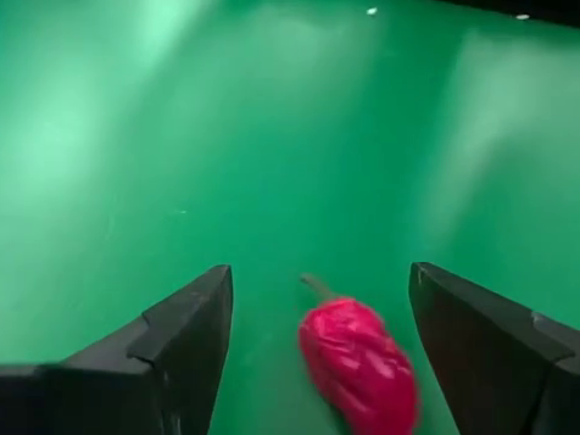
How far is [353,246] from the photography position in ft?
0.491

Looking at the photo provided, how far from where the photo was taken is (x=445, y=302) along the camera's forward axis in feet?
0.284

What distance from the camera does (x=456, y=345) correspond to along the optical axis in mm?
83

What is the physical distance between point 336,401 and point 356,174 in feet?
0.315

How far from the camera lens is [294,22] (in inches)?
10.40

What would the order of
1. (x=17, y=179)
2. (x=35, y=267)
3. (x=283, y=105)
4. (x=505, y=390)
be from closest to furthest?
(x=505, y=390) < (x=35, y=267) < (x=17, y=179) < (x=283, y=105)

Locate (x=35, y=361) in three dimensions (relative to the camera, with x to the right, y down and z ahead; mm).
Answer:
(-80, 46, 121)

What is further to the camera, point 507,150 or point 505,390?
point 507,150

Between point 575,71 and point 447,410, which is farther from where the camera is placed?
point 575,71

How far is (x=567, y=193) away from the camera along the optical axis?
0.552 ft

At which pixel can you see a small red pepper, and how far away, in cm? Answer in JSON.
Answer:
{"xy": [357, 363], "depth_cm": 10.9}

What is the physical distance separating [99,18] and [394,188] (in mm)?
242

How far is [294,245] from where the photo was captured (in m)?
0.150

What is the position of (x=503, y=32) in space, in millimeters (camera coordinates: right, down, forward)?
(135, -117, 254)

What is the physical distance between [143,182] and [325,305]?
9.9 centimetres

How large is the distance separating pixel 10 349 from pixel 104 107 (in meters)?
0.130

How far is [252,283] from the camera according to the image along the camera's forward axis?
0.457ft

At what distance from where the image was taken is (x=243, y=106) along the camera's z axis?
0.206 m
